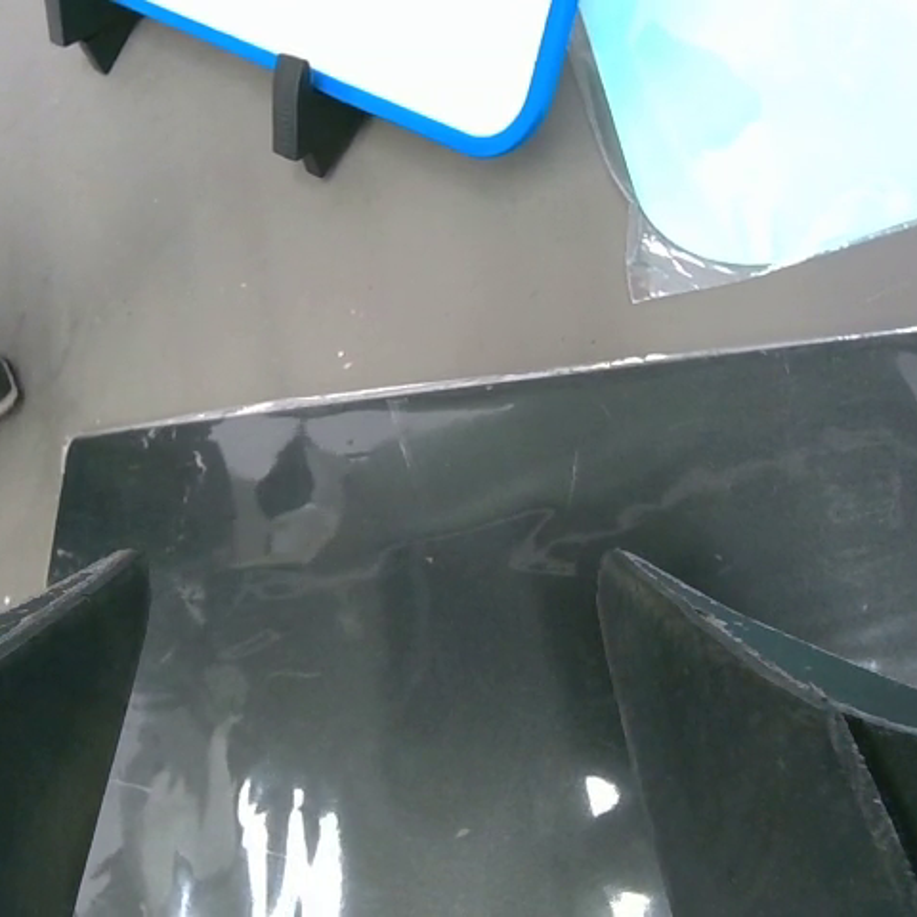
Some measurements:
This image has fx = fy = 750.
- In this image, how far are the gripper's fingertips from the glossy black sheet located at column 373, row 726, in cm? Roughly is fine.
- 9 centimeters
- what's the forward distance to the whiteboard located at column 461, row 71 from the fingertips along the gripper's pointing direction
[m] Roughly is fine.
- 0.14 meters
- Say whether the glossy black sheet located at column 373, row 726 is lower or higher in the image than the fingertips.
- lower
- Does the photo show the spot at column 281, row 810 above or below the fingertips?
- below
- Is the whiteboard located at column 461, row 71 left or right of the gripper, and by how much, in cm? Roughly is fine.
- 2 centimeters to the right
